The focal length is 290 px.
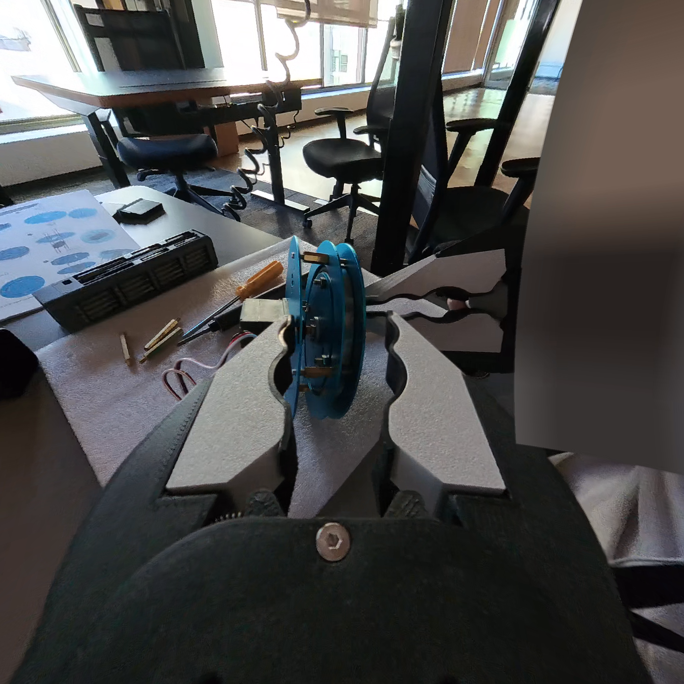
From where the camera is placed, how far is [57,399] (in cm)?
22.7

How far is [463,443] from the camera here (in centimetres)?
7.2

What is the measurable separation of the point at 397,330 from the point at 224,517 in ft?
0.28

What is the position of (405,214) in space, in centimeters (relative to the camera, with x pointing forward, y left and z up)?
(69.5, -15.3, 30.9)

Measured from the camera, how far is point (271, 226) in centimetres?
199.8

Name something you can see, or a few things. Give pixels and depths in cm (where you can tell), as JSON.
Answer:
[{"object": "pale foam mat", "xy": [122, 392], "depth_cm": 23.2}, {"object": "servo", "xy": [260, 312], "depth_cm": 17.7}, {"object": "orange-handled screwdriver", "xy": [259, 278], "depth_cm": 32.1}, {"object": "desk", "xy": [148, 85]}, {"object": "blue disc assembly", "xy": [327, 329], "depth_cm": 15.6}, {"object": "black slotted case", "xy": [129, 277], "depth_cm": 29.5}]

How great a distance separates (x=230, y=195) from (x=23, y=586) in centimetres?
237.7

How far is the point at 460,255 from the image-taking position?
172 mm

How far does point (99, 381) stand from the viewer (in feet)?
0.79

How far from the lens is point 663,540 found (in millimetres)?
160

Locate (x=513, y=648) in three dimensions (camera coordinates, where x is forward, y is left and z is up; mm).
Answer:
(39, -23, -42)

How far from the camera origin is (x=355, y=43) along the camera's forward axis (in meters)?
4.61

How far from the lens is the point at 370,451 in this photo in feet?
0.67

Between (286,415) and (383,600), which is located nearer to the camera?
(383,600)

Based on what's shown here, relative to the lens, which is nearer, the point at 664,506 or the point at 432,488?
the point at 432,488

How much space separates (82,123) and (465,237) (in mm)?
3461

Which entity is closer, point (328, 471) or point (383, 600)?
point (383, 600)

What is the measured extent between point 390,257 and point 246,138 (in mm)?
3843
